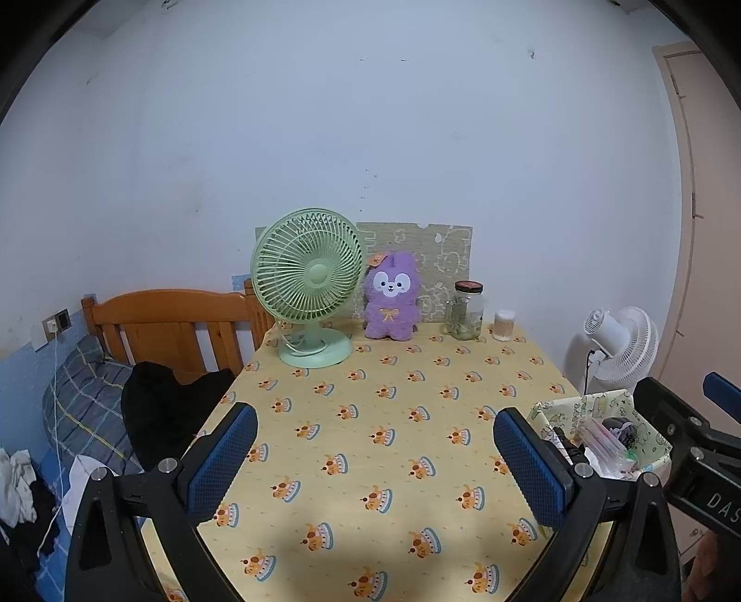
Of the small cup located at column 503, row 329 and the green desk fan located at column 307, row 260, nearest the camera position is the green desk fan.
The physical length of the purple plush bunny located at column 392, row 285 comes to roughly twenty-two centimetres.
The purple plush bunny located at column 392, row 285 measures twelve centimetres across.
